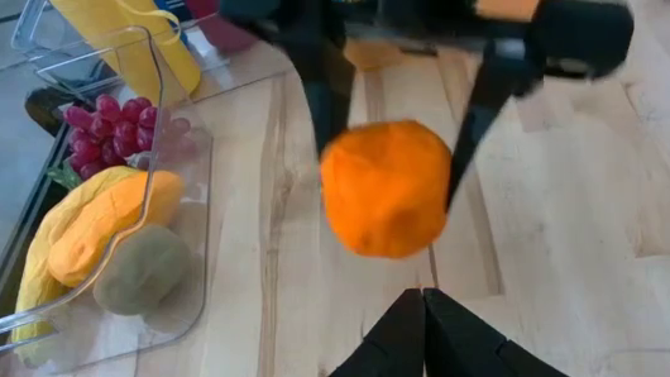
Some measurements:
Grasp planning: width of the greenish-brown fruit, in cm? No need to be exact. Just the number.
5

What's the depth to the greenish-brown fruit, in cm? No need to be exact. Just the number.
29

